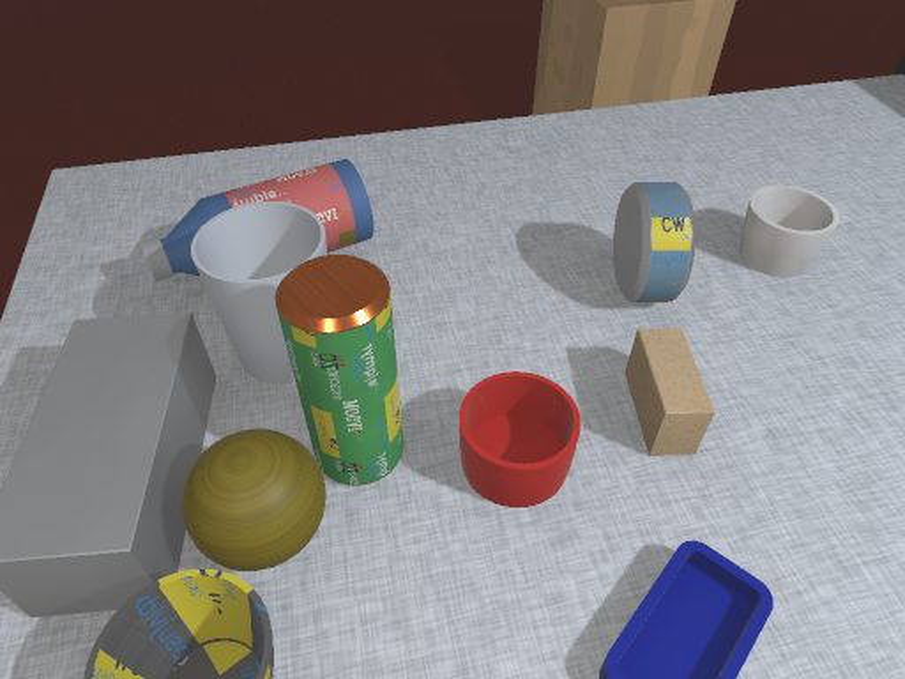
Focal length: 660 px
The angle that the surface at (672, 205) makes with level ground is 17°.
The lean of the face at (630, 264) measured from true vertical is 0°.
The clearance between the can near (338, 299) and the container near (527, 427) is 3.3 centimetres.
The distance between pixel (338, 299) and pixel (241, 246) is 16.3 centimetres.
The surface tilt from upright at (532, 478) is 0°.
